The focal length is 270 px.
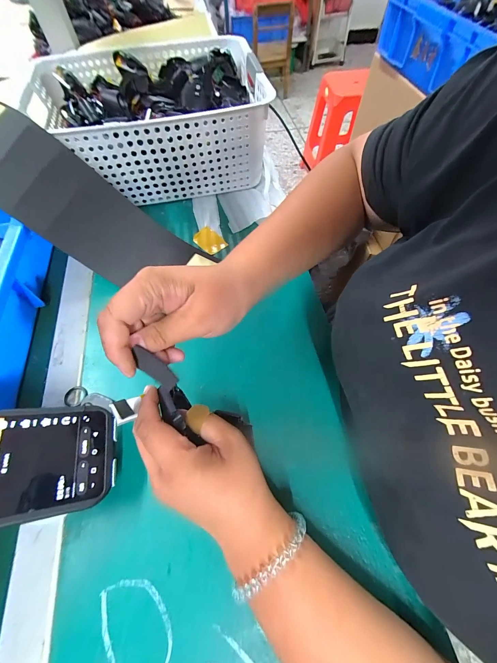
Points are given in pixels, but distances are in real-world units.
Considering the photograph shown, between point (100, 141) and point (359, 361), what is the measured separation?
0.407 m

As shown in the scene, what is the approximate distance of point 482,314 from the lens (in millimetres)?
154

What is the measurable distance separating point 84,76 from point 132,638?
75.4 cm

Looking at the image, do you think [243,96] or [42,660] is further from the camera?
[243,96]

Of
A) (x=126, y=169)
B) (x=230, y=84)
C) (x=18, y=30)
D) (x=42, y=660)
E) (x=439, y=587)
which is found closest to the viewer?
(x=439, y=587)

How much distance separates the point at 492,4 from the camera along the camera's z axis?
0.636m

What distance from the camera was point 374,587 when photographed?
0.220 meters

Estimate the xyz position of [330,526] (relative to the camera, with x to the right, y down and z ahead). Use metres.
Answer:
(0.073, 0.173, 0.240)

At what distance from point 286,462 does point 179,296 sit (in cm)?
19.3

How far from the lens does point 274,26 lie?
192.8 centimetres

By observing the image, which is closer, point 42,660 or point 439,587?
point 439,587

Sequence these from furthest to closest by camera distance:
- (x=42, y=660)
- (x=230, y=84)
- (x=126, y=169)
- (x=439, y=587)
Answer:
(x=230, y=84)
(x=126, y=169)
(x=42, y=660)
(x=439, y=587)

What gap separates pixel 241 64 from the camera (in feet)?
1.483

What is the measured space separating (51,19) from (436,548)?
0.801 meters

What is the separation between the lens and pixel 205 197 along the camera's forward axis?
1.475 feet

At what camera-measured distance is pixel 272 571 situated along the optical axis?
0.178 meters

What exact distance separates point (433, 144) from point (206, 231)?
0.962 feet

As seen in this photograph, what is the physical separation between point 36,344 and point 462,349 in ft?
1.420

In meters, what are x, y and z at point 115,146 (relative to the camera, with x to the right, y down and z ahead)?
(-0.174, -0.242, 0.353)

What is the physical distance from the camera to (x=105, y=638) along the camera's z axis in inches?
8.08

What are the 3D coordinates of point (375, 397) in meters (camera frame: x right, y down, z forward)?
(0.100, 0.052, 0.212)

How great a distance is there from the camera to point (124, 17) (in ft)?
2.095

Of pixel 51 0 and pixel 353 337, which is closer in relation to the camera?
pixel 353 337
